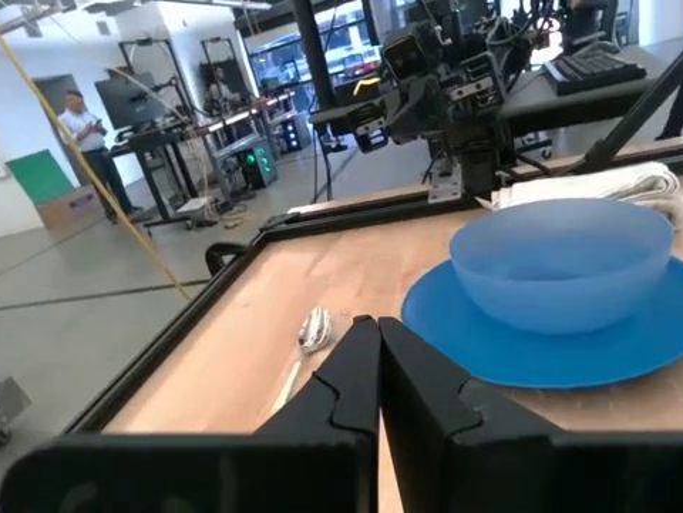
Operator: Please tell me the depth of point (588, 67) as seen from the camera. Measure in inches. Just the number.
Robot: 39.6
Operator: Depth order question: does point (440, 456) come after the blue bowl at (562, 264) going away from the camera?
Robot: no
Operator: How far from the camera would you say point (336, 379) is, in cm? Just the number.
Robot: 7.3
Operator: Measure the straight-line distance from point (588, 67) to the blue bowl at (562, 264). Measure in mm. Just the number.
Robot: 774
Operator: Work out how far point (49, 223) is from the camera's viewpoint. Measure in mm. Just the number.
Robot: 5506
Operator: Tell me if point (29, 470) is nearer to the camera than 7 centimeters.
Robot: yes
